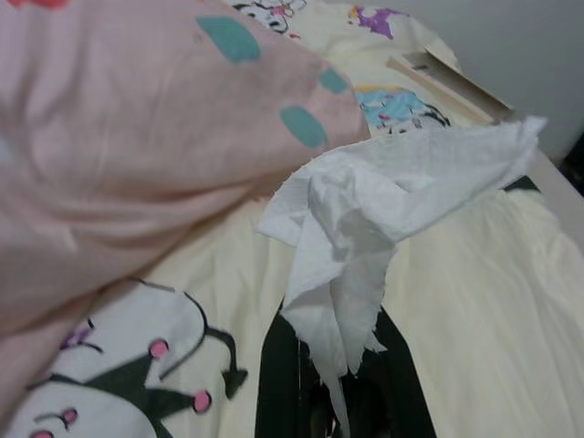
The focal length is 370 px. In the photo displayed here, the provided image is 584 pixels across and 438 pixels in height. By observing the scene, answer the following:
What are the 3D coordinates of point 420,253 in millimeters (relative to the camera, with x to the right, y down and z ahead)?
(106, 30, 306)

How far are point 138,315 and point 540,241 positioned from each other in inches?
13.92

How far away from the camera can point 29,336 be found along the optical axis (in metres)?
0.195

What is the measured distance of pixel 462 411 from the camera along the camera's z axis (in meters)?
0.222

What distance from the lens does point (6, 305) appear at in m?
0.178

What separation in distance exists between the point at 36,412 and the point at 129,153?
5.84 inches

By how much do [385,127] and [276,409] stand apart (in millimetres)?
443

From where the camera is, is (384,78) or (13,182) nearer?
(13,182)

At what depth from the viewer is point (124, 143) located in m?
0.230

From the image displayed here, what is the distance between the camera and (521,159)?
2.90 inches

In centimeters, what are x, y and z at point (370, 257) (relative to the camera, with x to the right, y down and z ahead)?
(1.5, 0.8, 6.9)

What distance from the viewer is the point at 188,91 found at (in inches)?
10.58

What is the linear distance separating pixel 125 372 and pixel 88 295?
0.178 ft

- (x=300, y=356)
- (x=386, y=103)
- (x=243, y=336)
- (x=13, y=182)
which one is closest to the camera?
(x=300, y=356)

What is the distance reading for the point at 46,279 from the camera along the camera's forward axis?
0.187 meters

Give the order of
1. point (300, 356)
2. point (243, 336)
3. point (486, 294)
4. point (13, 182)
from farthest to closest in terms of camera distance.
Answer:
1. point (486, 294)
2. point (243, 336)
3. point (13, 182)
4. point (300, 356)

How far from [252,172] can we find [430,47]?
58.9 cm

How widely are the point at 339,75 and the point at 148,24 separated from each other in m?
0.194

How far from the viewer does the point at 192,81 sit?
0.272 metres

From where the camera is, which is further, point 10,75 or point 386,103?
point 386,103

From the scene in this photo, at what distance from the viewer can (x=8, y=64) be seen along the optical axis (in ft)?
0.664

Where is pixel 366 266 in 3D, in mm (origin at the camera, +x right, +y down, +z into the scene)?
(14, 9, 69)

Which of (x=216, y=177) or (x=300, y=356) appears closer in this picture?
(x=300, y=356)
